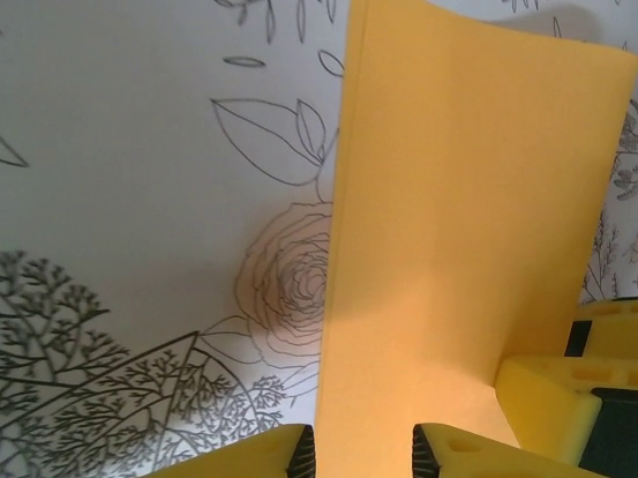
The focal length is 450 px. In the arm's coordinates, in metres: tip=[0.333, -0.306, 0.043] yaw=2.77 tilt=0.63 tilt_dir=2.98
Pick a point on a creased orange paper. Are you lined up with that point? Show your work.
Creased orange paper: pixel (481, 127)
Spot straight below the gripper: (303, 387)
Gap right in the picture ≈ 0.054 m
Gap up in the picture ≈ 0.062 m
Picture right, in the arm's axes = (cos(yaw), sin(yaw)) = (cos(2.77), sin(2.77)) = (-0.932, 0.363)
Picture up, in the arm's axes = (-sin(yaw), cos(yaw)) = (-0.363, -0.932)
Move = gap right · picture right + gap up · picture up = 0.054 · (-0.932, 0.363) + 0.062 · (-0.363, -0.932) = (-0.073, -0.038) m
Goal = tip + move = (0.333, -0.306) + (-0.073, -0.038) = (0.260, -0.344) m
Distance to move = √((-0.073)² + (-0.038)²) = 0.082 m
Lined up (within 0.02 m)? 0.082 ≥ 0.02, so no
